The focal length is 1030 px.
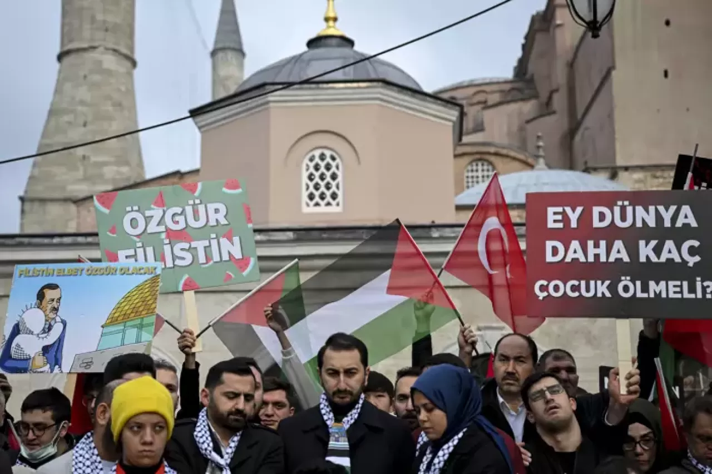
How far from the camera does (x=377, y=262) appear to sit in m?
7.53

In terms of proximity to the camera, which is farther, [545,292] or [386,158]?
[386,158]

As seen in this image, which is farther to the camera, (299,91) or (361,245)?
(299,91)

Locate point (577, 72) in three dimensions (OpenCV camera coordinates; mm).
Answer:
(8977, -6680, 41812)

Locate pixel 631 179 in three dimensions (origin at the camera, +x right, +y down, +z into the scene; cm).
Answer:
(815, -169, 3058)

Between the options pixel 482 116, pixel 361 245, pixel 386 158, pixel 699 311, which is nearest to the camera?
pixel 699 311

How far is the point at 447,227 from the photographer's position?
1512 cm

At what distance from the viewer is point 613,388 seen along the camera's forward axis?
18.6 feet

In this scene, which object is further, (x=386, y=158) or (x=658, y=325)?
(x=386, y=158)

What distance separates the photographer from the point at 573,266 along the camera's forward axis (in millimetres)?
6598

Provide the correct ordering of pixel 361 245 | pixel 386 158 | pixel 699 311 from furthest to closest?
pixel 386 158, pixel 361 245, pixel 699 311

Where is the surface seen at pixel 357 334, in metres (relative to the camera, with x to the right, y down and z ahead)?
(0.01, 0.68, 7.20)

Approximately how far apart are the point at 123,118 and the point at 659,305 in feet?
115

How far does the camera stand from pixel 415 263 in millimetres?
7496

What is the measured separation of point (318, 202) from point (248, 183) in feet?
4.54

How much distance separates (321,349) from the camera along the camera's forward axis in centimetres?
548

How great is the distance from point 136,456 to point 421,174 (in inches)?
597

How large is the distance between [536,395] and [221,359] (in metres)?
9.54

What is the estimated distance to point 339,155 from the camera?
19297 mm

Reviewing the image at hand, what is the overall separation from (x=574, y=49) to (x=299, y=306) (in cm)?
3800

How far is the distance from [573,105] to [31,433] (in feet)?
130

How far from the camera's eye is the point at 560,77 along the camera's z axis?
43.6 m

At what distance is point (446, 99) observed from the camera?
19.5 meters
